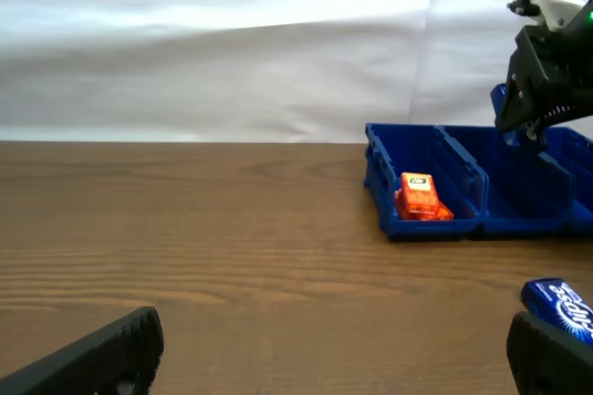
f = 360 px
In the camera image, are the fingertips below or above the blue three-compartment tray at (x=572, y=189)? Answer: below
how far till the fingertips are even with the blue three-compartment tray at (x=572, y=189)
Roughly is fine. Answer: ~12 inches
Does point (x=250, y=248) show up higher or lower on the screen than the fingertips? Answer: higher
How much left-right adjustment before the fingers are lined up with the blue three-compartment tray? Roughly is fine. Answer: right: 10 inches
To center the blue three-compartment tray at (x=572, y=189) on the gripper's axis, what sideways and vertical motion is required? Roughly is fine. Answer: right: 10 inches / down: 3 inches
